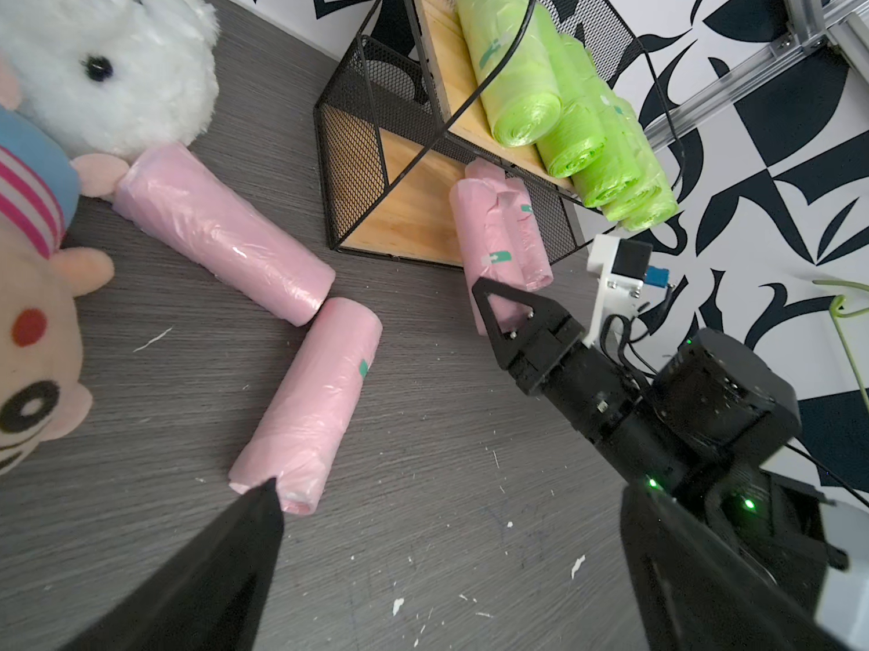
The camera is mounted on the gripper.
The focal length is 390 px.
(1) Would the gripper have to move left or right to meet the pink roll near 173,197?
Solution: left
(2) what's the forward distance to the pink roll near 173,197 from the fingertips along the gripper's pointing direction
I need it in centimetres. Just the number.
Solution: 17.4
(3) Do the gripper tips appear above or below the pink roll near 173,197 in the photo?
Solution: Below
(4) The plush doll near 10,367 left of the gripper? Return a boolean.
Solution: True
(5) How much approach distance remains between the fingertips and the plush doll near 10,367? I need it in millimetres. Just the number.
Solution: 55
